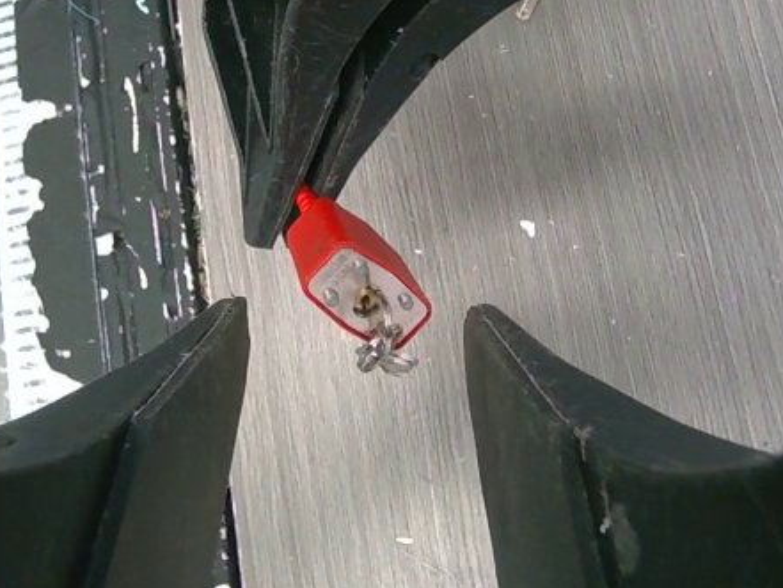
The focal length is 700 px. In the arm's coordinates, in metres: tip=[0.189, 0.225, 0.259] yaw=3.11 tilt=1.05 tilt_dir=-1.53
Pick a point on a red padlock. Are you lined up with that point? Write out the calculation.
Red padlock: at (348, 269)
Spot straight below the gripper: (365, 320)
Gap right in the picture ≈ -0.004 m
Gap up in the picture ≈ 0.012 m
Picture right, in the arm's axes = (cos(yaw), sin(yaw)) = (cos(3.11), sin(3.11)) = (-1.000, 0.032)
Picture up, in the arm's axes = (-sin(yaw), cos(yaw)) = (-0.032, -1.000)
Move = gap right × picture right + gap up × picture up = -0.004 × (-1.000, 0.032) + 0.012 × (-0.032, -1.000) = (0.004, -0.012) m
Goal = tip + move = (0.189, 0.225) + (0.004, -0.012) = (0.193, 0.213) m
Length of the move = √(0.004² + (-0.012)²) = 0.013 m
Lined up (within 0.02 m)? 0.013 < 0.02, so yes
